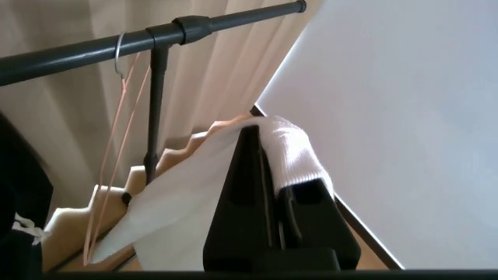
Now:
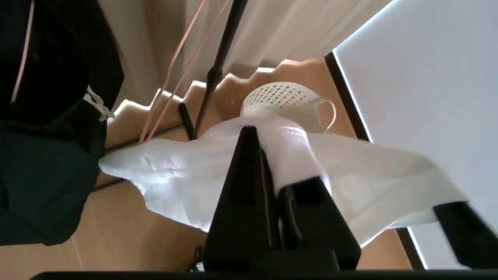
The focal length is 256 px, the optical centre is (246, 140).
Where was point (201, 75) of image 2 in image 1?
[138, 159]
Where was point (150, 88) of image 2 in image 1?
[85, 187]
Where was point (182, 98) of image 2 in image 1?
[123, 187]
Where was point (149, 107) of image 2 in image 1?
[87, 208]
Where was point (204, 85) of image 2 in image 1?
[143, 168]
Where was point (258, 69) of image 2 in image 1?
[192, 136]
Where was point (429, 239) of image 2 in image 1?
[394, 239]
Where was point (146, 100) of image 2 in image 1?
[83, 201]
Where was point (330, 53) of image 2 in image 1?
[253, 106]
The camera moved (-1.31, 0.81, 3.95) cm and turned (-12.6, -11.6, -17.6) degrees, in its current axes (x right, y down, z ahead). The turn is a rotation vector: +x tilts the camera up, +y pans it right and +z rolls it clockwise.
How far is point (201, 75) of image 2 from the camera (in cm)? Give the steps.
Match in image 1: (138, 159)
Lens distortion: small
Without the rotation = (138, 159) rotated by (12.6, 11.6, 17.6) degrees = (201, 79)
Disparity in y = 79 - 75 = 4 px, too small to triangulate
Depth: about 131.3 cm
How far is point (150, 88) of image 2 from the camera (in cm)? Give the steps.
Match in image 1: (85, 187)
Lens distortion: small
Without the rotation = (85, 187) rotated by (12.6, 11.6, 17.6) degrees = (151, 91)
Disparity in y = 91 - 88 = 3 px, too small to triangulate
Depth: about 118.9 cm
